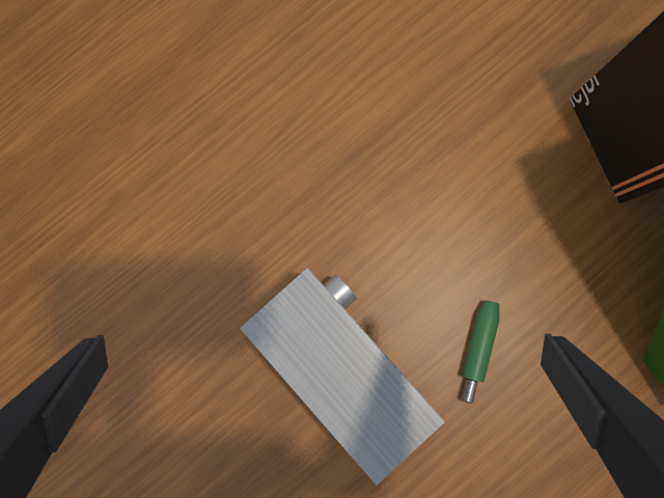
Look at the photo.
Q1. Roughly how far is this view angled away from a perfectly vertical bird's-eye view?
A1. 6 degrees

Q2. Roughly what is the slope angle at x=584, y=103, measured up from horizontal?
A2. 90 degrees

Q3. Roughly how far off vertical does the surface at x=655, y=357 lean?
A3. 0 degrees

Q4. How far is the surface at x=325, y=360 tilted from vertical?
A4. 90 degrees

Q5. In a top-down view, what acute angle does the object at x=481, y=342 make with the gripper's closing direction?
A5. 74 degrees

